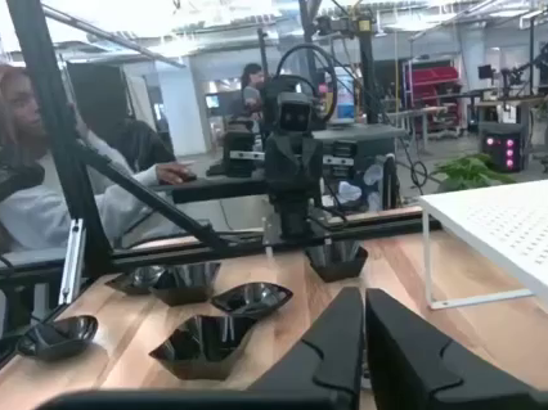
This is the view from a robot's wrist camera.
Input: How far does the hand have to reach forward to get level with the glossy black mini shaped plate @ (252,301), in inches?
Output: The glossy black mini shaped plate @ (252,301): 14.4 in.
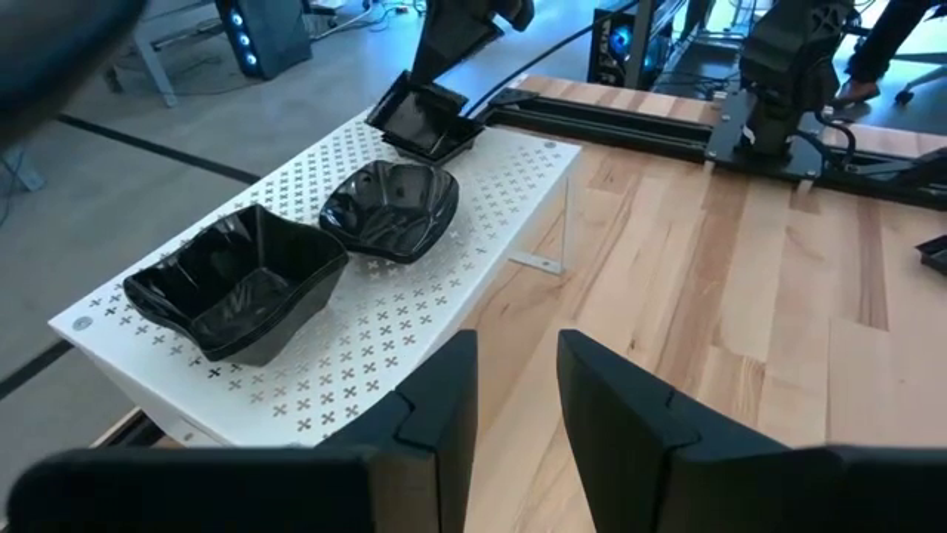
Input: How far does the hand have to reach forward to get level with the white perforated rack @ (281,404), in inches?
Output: The white perforated rack @ (281,404): 3.9 in.
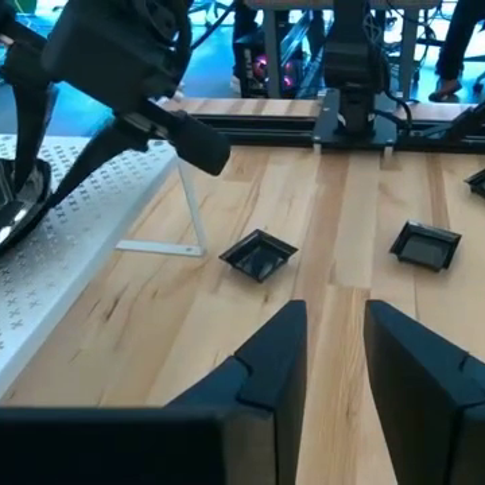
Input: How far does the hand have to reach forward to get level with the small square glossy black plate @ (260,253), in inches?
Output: The small square glossy black plate @ (260,253): 13.9 in.
